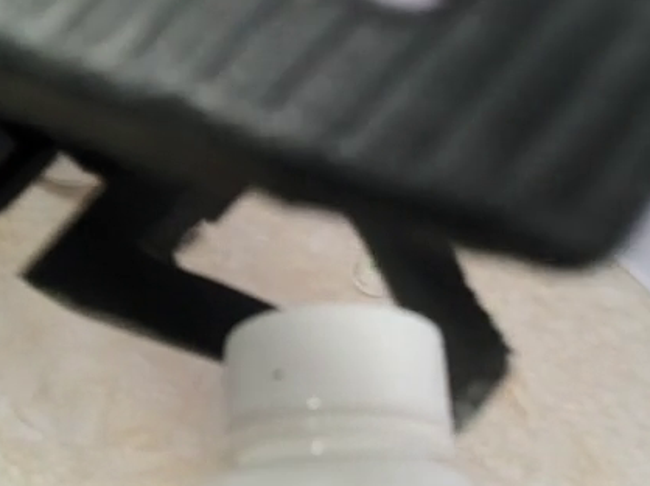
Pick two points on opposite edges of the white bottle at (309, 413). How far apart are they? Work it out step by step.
True span ~ 2.6 cm
Edges: (229, 413), (450, 413)
Span in the image = 450 - 229 = 221 px
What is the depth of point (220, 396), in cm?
42.0
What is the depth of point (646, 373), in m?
0.552
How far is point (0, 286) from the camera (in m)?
0.429
